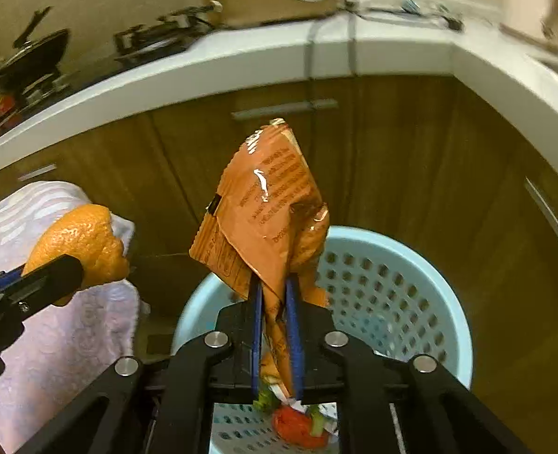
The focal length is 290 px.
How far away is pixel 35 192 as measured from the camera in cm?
36.9

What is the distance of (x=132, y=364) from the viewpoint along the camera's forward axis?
0.211 ft

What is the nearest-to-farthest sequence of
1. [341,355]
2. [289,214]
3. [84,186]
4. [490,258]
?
1. [341,355]
2. [289,214]
3. [490,258]
4. [84,186]

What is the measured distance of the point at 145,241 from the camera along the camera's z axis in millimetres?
586

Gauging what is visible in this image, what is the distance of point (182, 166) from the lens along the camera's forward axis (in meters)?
0.445

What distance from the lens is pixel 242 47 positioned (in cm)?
31.2

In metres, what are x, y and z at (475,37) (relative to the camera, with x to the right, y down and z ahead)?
(0.314, -0.293, 0.299)

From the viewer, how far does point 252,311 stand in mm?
93

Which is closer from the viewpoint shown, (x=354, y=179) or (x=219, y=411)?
(x=219, y=411)

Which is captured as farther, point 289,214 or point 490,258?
point 490,258

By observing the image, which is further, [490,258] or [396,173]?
[396,173]

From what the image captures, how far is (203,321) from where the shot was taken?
271 millimetres

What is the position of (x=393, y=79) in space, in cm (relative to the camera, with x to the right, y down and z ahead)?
(15.9, -20.1, 33.6)

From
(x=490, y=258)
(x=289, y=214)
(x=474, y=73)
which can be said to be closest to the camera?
(x=289, y=214)

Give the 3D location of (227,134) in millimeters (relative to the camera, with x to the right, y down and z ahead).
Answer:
(-76, -136, 404)

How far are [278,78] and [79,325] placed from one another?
36.7 cm

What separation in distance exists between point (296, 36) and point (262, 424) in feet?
1.684

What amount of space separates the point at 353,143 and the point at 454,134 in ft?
0.544

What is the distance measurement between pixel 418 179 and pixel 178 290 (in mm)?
631

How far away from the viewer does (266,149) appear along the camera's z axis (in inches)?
4.80

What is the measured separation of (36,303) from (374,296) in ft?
1.105

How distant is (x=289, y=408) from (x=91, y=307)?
0.292 meters

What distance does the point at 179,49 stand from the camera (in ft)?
1.180
